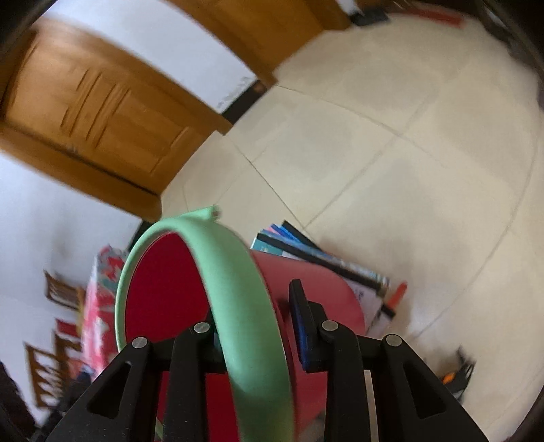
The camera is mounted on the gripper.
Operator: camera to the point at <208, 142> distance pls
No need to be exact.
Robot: 143 cm
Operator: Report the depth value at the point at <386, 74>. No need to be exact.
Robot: 68 cm
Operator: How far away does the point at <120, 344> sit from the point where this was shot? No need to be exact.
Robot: 18 cm
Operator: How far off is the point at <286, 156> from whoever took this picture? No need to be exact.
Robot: 89 cm
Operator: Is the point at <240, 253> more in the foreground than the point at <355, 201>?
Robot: yes
